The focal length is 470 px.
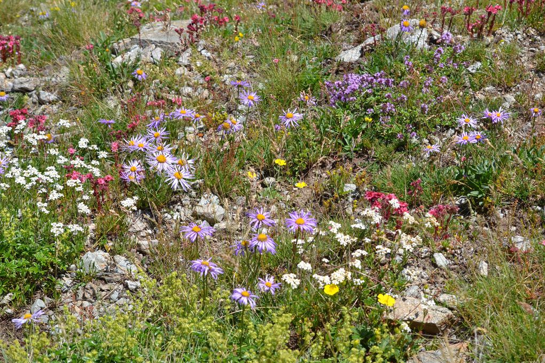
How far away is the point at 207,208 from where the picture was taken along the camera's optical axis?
4.30 meters

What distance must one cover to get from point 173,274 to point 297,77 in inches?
124

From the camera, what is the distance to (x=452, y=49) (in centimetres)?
548

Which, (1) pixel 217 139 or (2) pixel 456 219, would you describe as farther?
(1) pixel 217 139

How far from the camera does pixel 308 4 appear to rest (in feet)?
21.5

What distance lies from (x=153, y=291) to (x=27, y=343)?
805 mm

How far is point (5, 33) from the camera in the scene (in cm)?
743

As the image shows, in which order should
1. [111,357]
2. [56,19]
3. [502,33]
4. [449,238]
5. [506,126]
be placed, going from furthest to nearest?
1. [56,19]
2. [502,33]
3. [506,126]
4. [449,238]
5. [111,357]

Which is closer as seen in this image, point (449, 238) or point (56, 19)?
point (449, 238)

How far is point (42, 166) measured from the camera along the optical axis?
4.59 metres

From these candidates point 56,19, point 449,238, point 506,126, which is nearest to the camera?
point 449,238

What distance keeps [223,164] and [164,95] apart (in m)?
1.60

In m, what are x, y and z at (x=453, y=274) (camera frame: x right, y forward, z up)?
(1.27, 3.28, -0.65)

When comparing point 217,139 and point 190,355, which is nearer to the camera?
point 190,355

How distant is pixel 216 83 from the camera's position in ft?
18.9

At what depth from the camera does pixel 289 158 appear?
15.5 feet

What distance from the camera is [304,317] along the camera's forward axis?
3.15m

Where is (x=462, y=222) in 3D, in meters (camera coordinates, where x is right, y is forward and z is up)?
(1.58, 3.89, -0.34)

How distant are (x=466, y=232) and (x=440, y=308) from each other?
883 millimetres

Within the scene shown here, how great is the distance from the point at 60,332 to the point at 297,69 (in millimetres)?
3758

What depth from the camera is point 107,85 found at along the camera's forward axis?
574 centimetres

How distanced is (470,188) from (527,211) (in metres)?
0.48

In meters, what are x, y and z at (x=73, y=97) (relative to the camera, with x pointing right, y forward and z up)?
(-2.39, 5.61, 1.00)
